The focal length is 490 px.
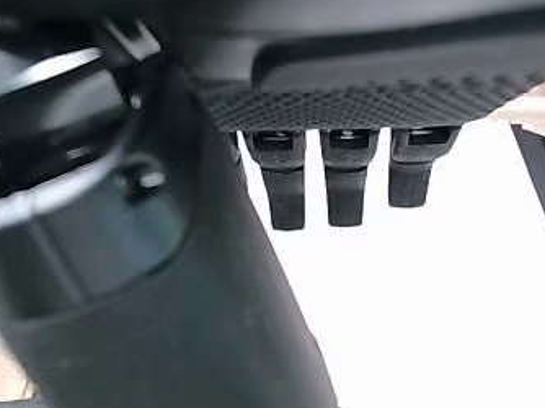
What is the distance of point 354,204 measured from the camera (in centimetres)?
16.0

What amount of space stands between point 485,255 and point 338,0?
0.807 metres

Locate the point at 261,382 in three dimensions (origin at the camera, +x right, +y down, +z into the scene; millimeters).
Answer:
(-2, 25, 67)

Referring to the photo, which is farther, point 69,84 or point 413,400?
point 413,400

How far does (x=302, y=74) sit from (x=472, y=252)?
2.656ft

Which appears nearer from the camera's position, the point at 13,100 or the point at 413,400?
the point at 13,100

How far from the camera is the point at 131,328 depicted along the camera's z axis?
0.198 feet

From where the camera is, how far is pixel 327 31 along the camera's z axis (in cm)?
5.7

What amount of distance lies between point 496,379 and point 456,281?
188 millimetres

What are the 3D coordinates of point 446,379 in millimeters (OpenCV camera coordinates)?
(246, 248, 667)

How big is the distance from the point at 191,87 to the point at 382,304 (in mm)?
814

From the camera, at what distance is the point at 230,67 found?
6.3cm

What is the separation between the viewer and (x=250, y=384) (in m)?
0.067

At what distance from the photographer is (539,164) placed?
518 millimetres

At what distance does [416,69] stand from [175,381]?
5.1 centimetres

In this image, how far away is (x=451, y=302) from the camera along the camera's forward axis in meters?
0.756

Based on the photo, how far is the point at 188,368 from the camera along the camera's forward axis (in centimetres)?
6.4

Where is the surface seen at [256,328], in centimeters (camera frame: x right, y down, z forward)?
(-0.2, 1.7, 6.6)

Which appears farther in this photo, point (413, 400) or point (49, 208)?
point (413, 400)

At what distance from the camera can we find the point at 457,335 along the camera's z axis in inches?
27.88

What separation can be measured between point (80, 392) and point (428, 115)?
0.070 metres
